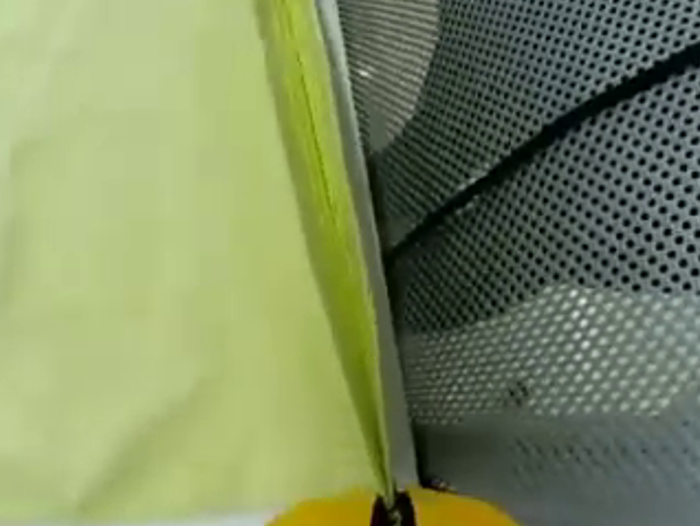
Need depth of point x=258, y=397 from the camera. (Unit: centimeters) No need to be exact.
about 14 cm

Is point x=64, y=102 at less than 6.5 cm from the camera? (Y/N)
N

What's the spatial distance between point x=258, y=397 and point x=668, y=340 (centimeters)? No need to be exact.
about 12 cm

